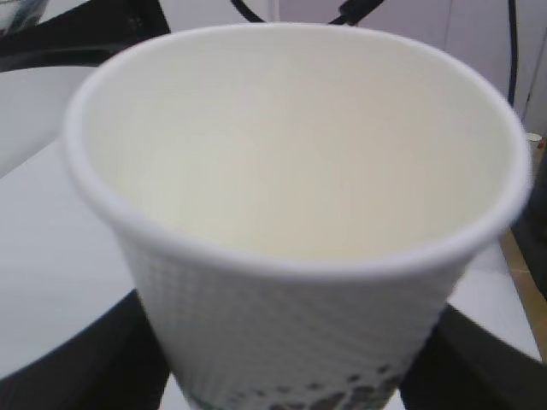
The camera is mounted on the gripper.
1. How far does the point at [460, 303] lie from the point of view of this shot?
33.6 centimetres.
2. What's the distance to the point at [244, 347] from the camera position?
6.3 centimetres.
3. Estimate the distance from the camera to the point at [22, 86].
55.1 centimetres.
